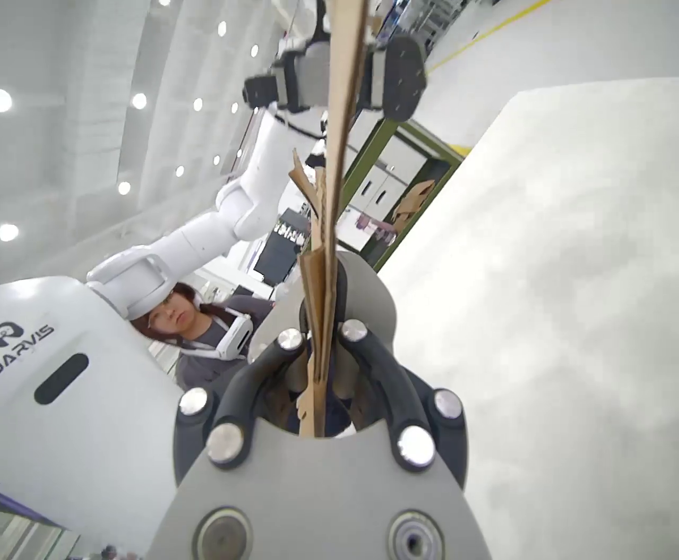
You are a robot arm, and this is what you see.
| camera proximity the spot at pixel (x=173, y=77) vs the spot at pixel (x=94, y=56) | the spot at pixel (x=94, y=56) |
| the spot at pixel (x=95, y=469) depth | 0.3 meters |
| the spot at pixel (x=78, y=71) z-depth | 2.6 meters |
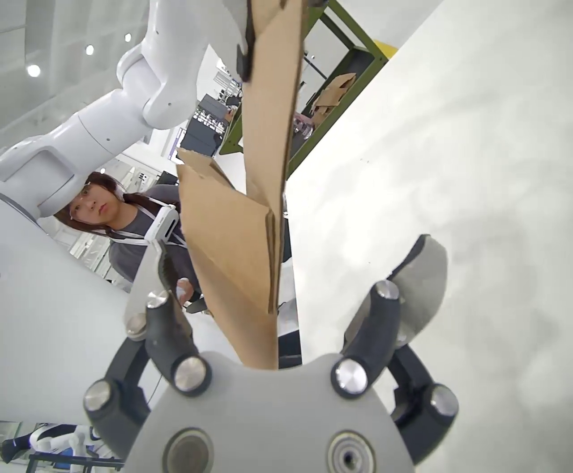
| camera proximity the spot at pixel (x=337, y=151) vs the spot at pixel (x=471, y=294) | the spot at pixel (x=471, y=294) |
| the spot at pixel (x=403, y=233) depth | 0.3 meters |
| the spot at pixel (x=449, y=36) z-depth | 0.3 meters |
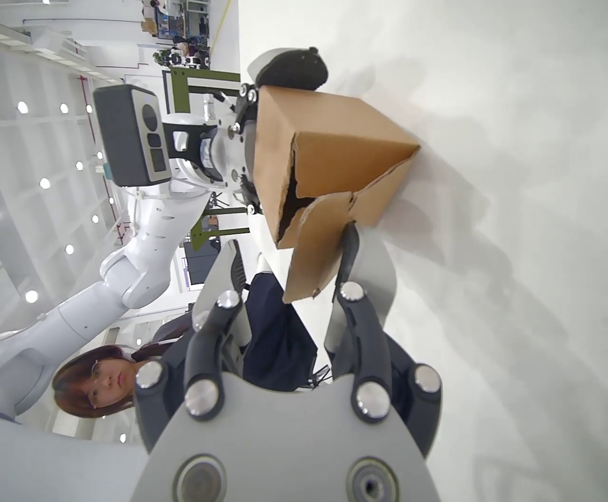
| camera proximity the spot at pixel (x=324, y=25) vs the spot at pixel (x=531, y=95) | the spot at pixel (x=531, y=95) |
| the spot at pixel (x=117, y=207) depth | 5.7 meters |
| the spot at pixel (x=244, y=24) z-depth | 0.4 meters |
